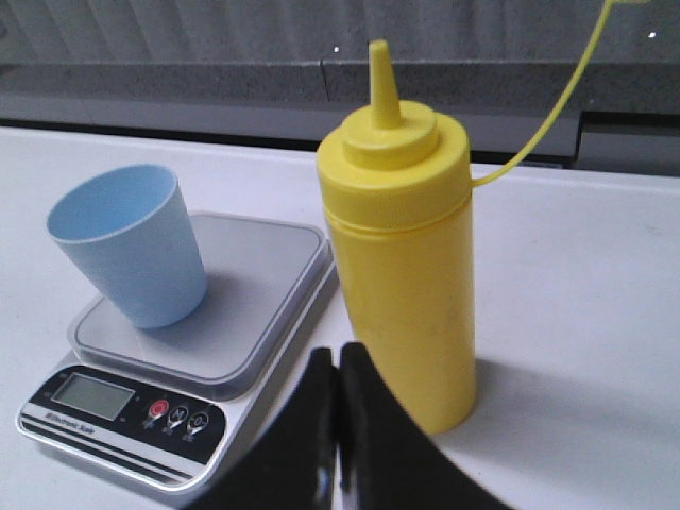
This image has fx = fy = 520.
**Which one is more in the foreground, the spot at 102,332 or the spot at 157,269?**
Looks like the spot at 157,269.

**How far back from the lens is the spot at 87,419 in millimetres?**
Roughly 314 millimetres.

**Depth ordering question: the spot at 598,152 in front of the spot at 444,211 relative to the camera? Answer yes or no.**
No.

